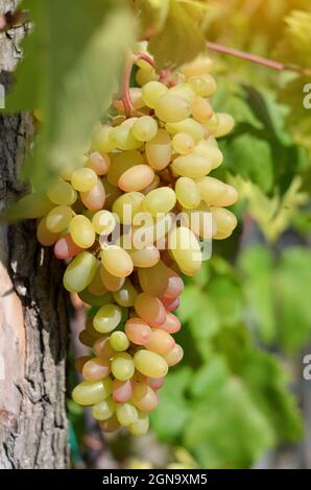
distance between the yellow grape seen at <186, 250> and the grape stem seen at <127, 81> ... 107 mm.
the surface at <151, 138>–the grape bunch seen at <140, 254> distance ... 70 mm.
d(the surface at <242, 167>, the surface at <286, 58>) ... 99 mm.
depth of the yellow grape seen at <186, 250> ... 723 mm.
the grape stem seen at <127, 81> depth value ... 722 mm.
